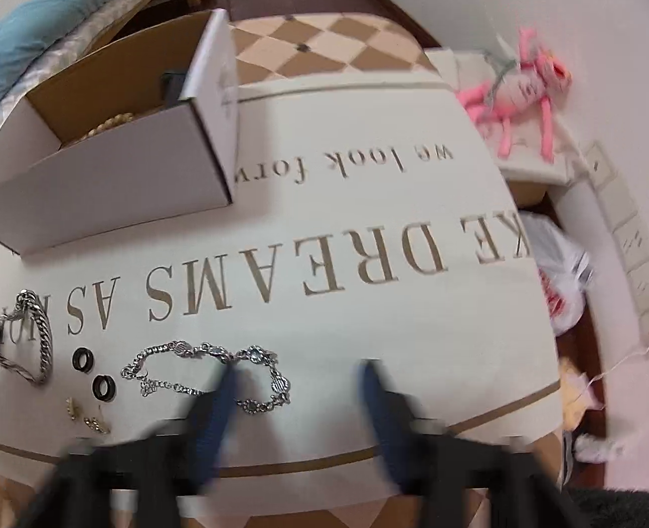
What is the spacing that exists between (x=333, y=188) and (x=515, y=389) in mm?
141

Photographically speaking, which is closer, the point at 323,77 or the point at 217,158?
the point at 217,158

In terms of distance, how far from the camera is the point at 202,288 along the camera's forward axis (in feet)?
0.460

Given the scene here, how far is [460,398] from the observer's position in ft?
0.400

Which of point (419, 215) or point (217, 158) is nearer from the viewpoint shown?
point (217, 158)

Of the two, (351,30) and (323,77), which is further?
(351,30)

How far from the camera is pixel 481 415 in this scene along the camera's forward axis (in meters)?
0.118

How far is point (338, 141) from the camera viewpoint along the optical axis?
0.591ft

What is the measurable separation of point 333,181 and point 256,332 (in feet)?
0.295

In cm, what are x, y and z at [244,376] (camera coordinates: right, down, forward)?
(-3.4, 4.8, 12.4)

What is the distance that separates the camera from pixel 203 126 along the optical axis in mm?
109

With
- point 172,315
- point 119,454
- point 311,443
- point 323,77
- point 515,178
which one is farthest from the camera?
point 515,178

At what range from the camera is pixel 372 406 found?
9.3 cm

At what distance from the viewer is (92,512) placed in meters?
0.035

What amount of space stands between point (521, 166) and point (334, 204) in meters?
0.554

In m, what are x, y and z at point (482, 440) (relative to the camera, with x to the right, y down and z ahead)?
(0.076, 0.080, 0.113)

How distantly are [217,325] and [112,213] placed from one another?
8.9 centimetres

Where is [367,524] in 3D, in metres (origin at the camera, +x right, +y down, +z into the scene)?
(0.022, 0.111, 0.098)

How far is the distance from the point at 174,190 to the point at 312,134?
0.092 meters

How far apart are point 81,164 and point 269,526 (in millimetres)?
182

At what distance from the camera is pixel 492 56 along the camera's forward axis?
606mm

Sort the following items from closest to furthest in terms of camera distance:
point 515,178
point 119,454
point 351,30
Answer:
point 119,454
point 351,30
point 515,178

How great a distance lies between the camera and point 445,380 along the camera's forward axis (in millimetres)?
125
